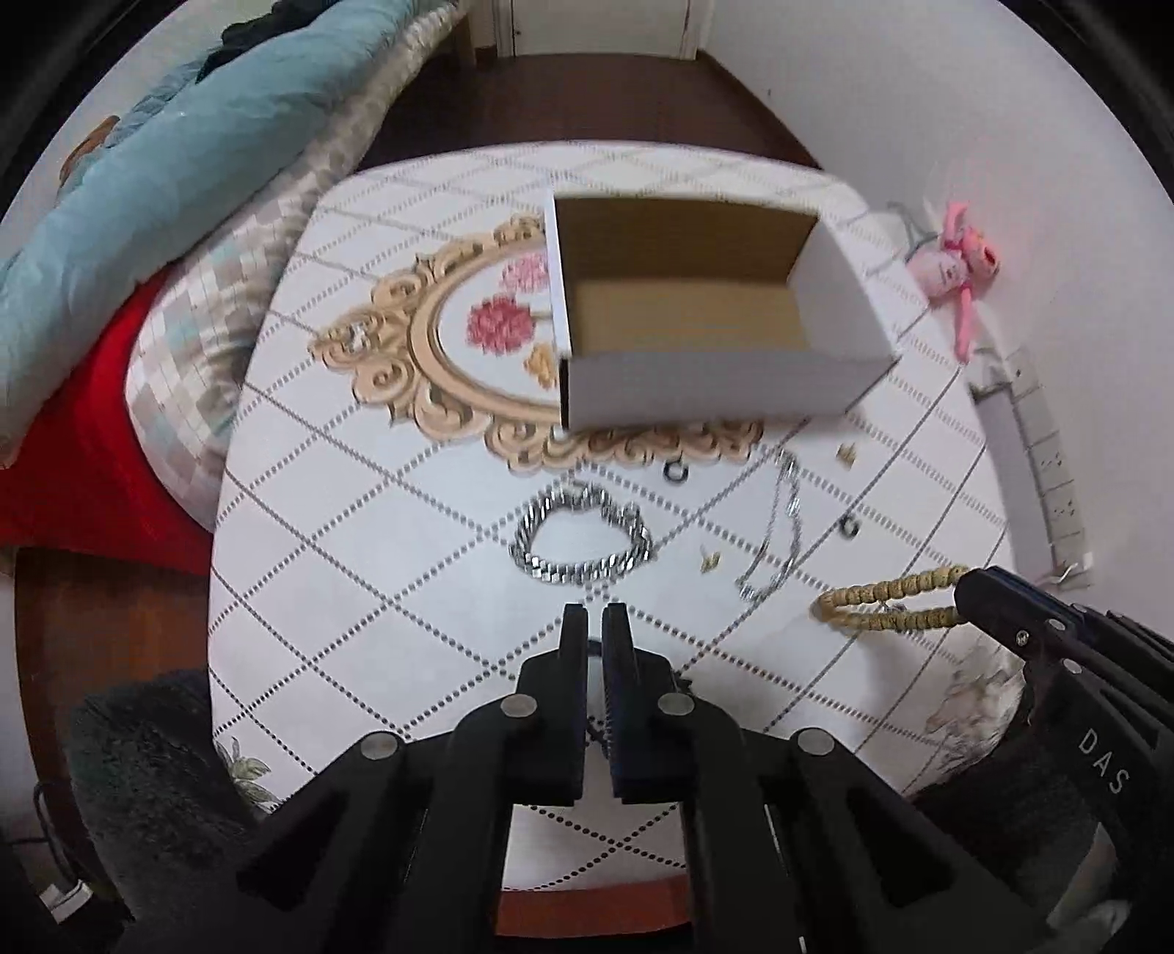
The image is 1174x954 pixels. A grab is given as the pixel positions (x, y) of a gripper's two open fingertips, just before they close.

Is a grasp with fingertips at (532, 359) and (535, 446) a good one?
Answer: No

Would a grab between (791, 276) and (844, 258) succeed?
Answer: Yes

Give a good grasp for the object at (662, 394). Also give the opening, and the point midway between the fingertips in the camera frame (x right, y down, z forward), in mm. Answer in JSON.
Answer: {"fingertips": [[528, 299], [582, 302]], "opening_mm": 29, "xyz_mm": [-18, -104, 222]}

